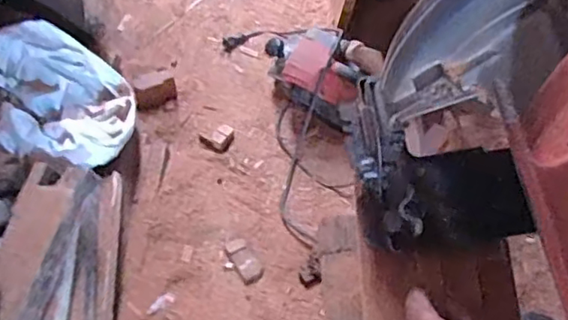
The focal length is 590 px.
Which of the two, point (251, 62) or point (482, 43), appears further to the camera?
point (251, 62)

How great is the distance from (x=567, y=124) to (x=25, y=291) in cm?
90.4

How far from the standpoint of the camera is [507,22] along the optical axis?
0.995 feet

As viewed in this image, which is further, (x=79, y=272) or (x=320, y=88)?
(x=320, y=88)

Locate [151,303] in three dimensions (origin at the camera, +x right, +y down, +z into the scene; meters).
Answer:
(-0.268, 0.289, 1.208)

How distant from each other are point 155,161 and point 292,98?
0.375m

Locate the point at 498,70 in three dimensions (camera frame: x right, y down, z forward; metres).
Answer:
(0.118, -0.049, 0.322)

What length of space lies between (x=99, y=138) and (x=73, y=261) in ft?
0.985

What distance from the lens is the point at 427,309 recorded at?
1.109ft

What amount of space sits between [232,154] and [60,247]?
0.544 m

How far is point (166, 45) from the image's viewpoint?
1.606 meters

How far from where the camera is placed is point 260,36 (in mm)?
1658

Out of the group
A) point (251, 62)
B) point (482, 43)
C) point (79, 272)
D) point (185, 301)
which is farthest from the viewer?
point (251, 62)

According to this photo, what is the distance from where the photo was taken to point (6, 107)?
123.0 centimetres

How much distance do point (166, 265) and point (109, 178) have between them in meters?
0.222

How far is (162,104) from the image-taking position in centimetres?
152.2

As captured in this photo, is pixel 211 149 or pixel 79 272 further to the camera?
pixel 211 149

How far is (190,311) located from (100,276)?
19.4cm

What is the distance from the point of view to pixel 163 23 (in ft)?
5.392

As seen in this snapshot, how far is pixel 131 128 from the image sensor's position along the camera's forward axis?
1.350 meters

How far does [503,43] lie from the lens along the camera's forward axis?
1.023ft

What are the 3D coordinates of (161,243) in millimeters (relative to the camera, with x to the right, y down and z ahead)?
(-266, 181, 1306)

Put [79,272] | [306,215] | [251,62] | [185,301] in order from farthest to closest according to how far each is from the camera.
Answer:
1. [251,62]
2. [306,215]
3. [185,301]
4. [79,272]
